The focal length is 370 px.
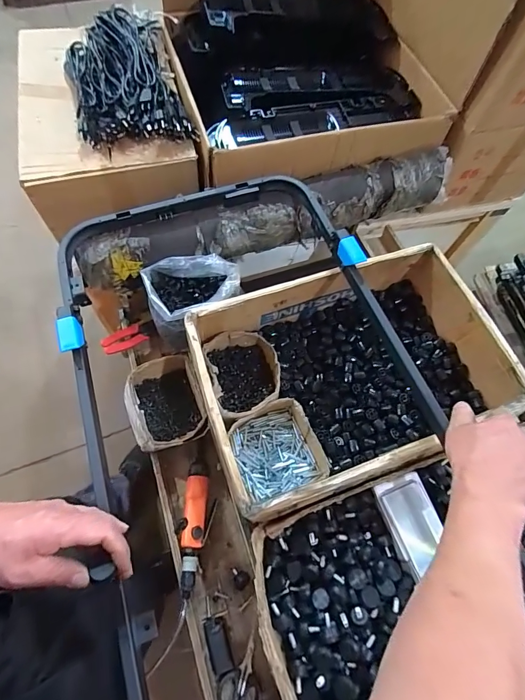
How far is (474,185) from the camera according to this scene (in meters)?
0.962

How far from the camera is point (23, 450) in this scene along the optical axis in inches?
56.81

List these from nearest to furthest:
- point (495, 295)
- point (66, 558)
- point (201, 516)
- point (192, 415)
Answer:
point (66, 558)
point (201, 516)
point (192, 415)
point (495, 295)

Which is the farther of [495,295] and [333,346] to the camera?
[495,295]

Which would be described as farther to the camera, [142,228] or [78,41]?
[78,41]

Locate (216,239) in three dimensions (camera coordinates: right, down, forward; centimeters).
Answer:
(-9.3, -22.3, 72.6)

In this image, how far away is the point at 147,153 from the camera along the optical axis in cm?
72.9

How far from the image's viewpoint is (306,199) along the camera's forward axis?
731 millimetres

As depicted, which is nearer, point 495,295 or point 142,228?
point 142,228

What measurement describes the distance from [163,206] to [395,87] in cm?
69.1

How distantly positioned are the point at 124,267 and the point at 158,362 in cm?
20.1

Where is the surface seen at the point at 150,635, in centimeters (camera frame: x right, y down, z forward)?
(-13.0, 32.5, 45.6)

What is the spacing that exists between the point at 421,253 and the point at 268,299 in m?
0.335

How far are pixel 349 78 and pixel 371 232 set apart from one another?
0.394 m

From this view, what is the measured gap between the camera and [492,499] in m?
0.367

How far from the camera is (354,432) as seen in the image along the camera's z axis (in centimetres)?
72.5

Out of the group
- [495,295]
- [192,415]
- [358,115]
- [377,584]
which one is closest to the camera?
[377,584]

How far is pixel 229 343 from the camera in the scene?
2.560ft

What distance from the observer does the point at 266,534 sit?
56.8cm

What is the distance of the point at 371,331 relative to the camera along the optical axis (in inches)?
32.52

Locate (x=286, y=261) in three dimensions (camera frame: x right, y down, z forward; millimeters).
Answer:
(73, -278, 1138)

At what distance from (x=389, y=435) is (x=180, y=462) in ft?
1.336

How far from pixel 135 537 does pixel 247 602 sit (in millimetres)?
502
